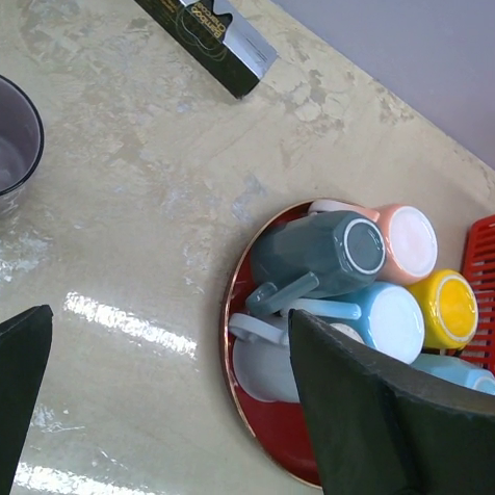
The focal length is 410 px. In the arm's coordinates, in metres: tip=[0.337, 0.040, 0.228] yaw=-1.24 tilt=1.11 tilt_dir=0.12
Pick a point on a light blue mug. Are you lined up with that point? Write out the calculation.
Light blue mug: pixel (384, 312)
Where the gripper would land if it went straight down: (75, 329)
Offset right in the image: about 0.257 m
Offset up in the image: about 0.016 m
Image right, in the arm's axes = (cos(yaw), sin(yaw)) = (cos(-1.24), sin(-1.24)) = (0.325, -0.946)
Image up, in the arm's axes = (-sin(yaw), cos(yaw)) = (0.946, 0.325)
Move = offset right * image right + offset up * image up = 0.257 * (0.325, -0.946) + 0.016 * (0.946, 0.325) = (0.099, -0.238) m
Goal = tip + move = (0.337, 0.040) + (0.099, -0.238) = (0.436, -0.198) m
Distance to move = sqrt(0.099^2 + (-0.238)^2) = 0.258 m
Lined up (within 0.02 m)? 0.258 >= 0.02, so no
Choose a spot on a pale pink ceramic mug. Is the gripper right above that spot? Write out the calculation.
Pale pink ceramic mug: pixel (409, 235)
Where the gripper would land if it went straight down: (75, 329)
Offset right in the image: about 0.299 m
Offset up in the image: about 0.092 m
Image right, in the arm's axes = (cos(yaw), sin(yaw)) = (cos(-1.24), sin(-1.24)) = (0.325, -0.946)
Image up, in the arm's axes = (-sin(yaw), cos(yaw)) = (0.946, 0.325)
Move = offset right * image right + offset up * image up = 0.299 * (0.325, -0.946) + 0.092 * (0.946, 0.325) = (0.184, -0.253) m
Goal = tip + move = (0.337, 0.040) + (0.184, -0.253) = (0.521, -0.213) m
Distance to move = sqrt(0.184^2 + (-0.253)^2) = 0.313 m
Lined up (within 0.02 m)? 0.313 >= 0.02, so no
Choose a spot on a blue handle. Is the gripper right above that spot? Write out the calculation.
Blue handle: pixel (268, 300)
Where the gripper would land if it went straight down: (75, 329)
Offset right in the image: about 0.158 m
Offset up in the image: about 0.027 m
Image right, in the arm's axes = (cos(yaw), sin(yaw)) = (cos(-1.24), sin(-1.24)) = (0.325, -0.946)
Image up, in the arm's axes = (-sin(yaw), cos(yaw)) = (0.946, 0.325)
Move = offset right * image right + offset up * image up = 0.158 * (0.325, -0.946) + 0.027 * (0.946, 0.325) = (0.077, -0.141) m
Goal = tip + move = (0.337, 0.040) + (0.077, -0.141) = (0.414, -0.101) m
Distance to move = sqrt(0.077^2 + (-0.141)^2) = 0.161 m
Lined up (within 0.02 m)? 0.161 >= 0.02, so no
